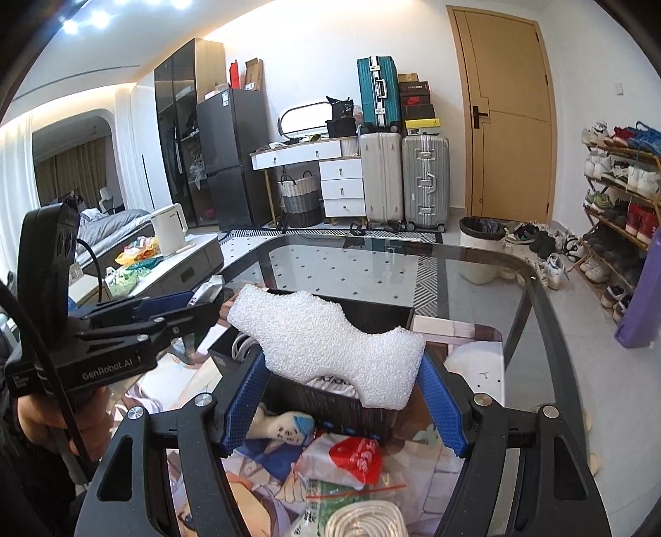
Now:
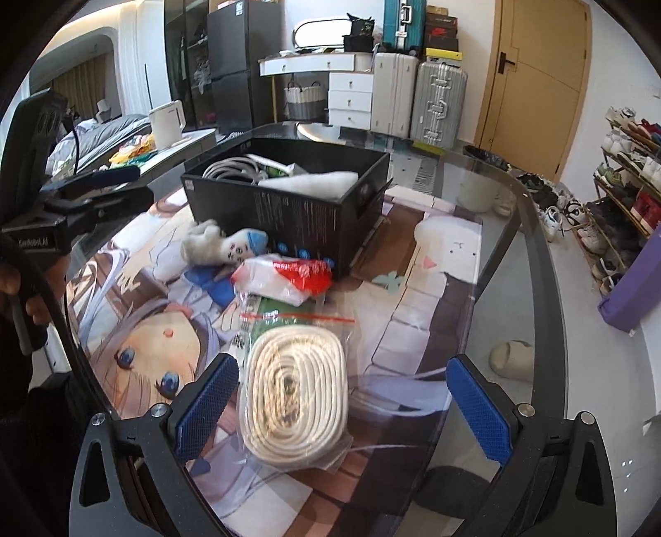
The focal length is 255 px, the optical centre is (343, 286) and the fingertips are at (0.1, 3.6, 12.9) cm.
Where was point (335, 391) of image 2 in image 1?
out of view
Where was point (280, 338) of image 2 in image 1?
[348, 517]
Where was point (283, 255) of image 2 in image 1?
[330, 432]
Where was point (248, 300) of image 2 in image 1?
[309, 482]
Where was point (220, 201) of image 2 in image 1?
[260, 384]
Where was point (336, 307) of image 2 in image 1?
[387, 475]
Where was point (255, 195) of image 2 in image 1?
[297, 389]
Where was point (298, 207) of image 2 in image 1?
[344, 404]
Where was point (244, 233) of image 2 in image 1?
[290, 417]
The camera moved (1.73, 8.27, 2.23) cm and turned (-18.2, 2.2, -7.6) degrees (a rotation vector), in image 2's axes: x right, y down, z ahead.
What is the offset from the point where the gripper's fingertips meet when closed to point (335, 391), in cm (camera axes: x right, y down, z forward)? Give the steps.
Same point in image 1: out of view, so can't triangulate
Depth: about 12.9 cm
Right of the camera: about -0.4 cm
Down from the camera: about 5.7 cm
From the fingertips = (right, down, depth) - fingertips = (-0.4, 5.7, 12.9) - (0.1, 3.6, 12.9) = (-0.5, 2.1, 0.0) cm
Between the fingers? no
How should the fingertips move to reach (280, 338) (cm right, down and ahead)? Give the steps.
Same point in image 1: (348, 517)
Lens distortion: too large to triangulate
Depth: about 14.5 cm
Right of the camera: about -3.7 cm
Down from the camera: about 3.1 cm
From the fingertips = (right, down, depth) - fingertips = (-3.7, 3.1, 14.5) - (0.1, 3.6, 12.9) = (-3.8, -0.5, 1.6) cm
Between the fingers? no
